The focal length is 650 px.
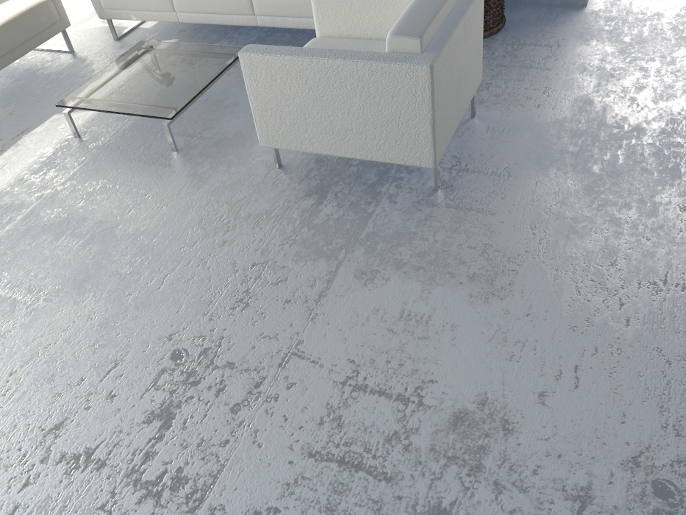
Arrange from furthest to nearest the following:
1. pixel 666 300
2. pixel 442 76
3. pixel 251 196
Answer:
pixel 251 196
pixel 442 76
pixel 666 300

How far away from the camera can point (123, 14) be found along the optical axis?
13.8 feet

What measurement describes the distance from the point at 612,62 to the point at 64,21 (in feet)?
11.0

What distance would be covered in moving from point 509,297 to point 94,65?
3188 millimetres

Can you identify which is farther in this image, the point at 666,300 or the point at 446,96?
the point at 446,96

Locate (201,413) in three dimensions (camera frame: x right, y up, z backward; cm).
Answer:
(-44, -49, -203)

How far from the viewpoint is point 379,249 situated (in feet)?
8.20

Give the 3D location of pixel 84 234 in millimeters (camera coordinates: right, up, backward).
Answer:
(-1118, 100, -2811)

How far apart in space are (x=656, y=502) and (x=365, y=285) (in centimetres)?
114

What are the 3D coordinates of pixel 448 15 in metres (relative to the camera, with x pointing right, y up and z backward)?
(0.42, 0.96, -2.59)

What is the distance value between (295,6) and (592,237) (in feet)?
7.20

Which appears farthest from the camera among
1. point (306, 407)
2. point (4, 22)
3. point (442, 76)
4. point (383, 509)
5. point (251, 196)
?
point (4, 22)

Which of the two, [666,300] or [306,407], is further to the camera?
[666,300]

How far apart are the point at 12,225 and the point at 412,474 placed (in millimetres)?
2163

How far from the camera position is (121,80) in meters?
3.48

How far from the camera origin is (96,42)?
4436 millimetres

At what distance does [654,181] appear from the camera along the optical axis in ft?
8.53

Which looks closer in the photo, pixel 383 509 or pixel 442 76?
pixel 383 509

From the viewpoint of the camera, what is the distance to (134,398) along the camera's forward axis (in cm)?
211

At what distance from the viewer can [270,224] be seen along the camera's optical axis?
8.85 feet

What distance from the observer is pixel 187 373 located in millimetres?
2158

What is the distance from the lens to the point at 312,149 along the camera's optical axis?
275cm

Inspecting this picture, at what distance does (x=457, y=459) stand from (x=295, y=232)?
1.18m
